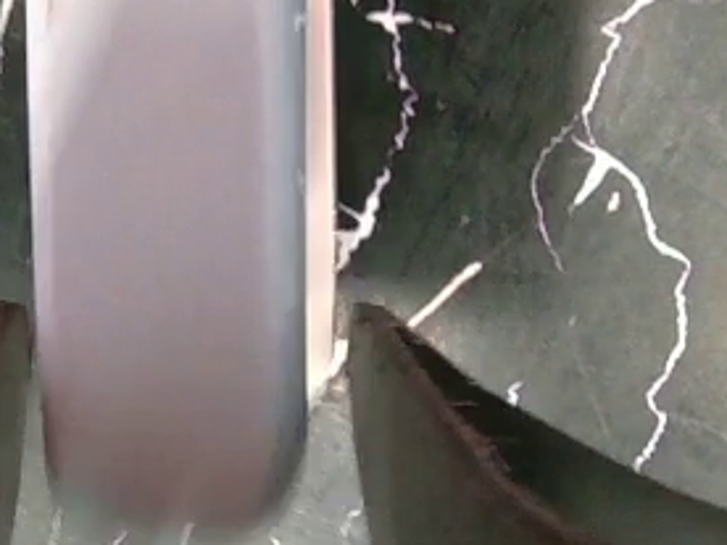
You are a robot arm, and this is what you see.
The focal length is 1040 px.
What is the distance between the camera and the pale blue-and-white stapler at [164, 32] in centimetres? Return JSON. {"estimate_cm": 11}
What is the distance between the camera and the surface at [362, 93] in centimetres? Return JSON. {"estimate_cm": 15}
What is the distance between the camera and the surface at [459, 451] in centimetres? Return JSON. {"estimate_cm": 9}
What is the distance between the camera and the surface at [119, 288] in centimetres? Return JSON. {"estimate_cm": 12}
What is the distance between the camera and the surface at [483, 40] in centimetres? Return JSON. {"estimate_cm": 15}
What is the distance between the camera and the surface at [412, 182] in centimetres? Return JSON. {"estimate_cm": 16}
